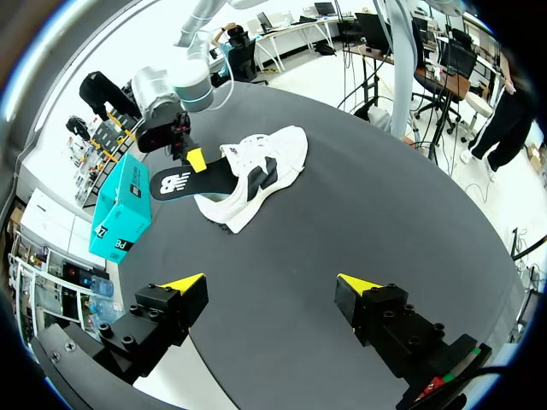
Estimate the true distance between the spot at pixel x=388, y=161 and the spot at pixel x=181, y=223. roughly 54.7 centimeters
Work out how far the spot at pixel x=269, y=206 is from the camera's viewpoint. roughly 38.2 centimeters
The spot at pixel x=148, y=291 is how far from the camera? roughly 6.4 centimeters
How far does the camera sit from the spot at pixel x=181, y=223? roughly 46.3 centimeters
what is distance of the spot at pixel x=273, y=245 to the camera roughly 33.9 centimeters
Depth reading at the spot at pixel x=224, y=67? roughly 179.6 centimeters
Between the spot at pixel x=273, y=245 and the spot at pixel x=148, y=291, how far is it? roughly 28.3 centimeters
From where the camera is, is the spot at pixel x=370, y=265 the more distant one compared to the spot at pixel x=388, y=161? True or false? false
